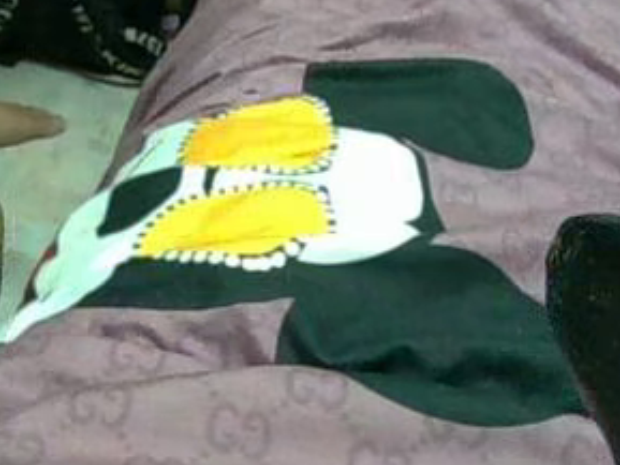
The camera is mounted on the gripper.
How far into the scene is point (269, 159), counting from the camera? (in metres) Roughly is fine. Reply in plain English.
Answer:
By my estimate, point (269, 159) is 0.35 m from the camera.
Point (267, 189) is how far from the camera? (in metres) Roughly is fine. Reply in plain English.
Answer:
Point (267, 189) is at a depth of 0.33 m.
Point (108, 7) is how far from the camera? (in metres) Roughly is fine. Reply in plain English.
Answer:
Seen from the camera, point (108, 7) lies at a depth of 1.10 m.
Determine whether point (3, 363) is located at a distance greater than 0.1 m from the camera.
Answer:
yes
Depth reading at point (464, 262)? (in metres) Roughly is fine. Reply in plain English.
Answer:
Point (464, 262) has a depth from the camera of 0.30 m.
Point (479, 106) — depth? (in metres) Roughly is fine. Reply in plain English.
Answer:
From the viewpoint of this photo, point (479, 106) is 0.41 m away.
Is point (337, 425) less than 0.58 m away from where the picture was taken?
Answer:
yes
What is the direct line distance between point (464, 262) and point (267, 189)? (in metres) Roughly is fine. Reply in plain English.
Answer:
Taking depth into account, point (464, 262) and point (267, 189) are 0.08 m apart.
